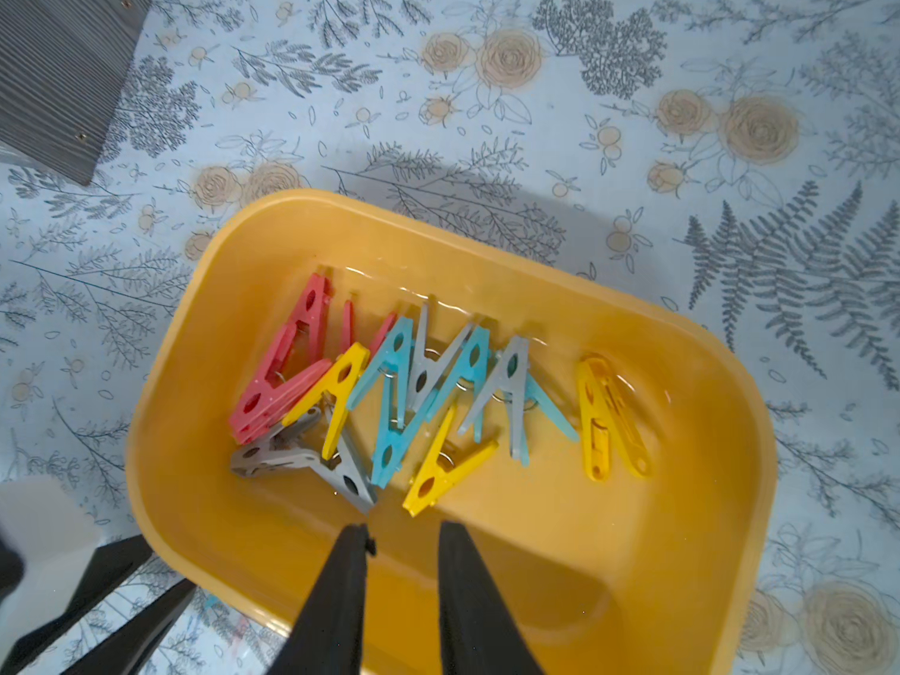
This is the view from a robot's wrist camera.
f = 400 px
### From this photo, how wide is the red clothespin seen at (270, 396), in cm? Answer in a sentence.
A gripper closing on the red clothespin seen at (270, 396) needs an opening of about 3.3 centimeters.

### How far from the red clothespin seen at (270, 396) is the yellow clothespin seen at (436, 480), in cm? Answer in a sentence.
In the real scene, the yellow clothespin seen at (436, 480) and the red clothespin seen at (270, 396) are separated by 9.6 centimeters, point to point.

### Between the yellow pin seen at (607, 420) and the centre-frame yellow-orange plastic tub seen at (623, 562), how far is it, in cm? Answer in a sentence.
The segment joining the centre-frame yellow-orange plastic tub seen at (623, 562) and the yellow pin seen at (607, 420) has a length of 6.7 centimeters.

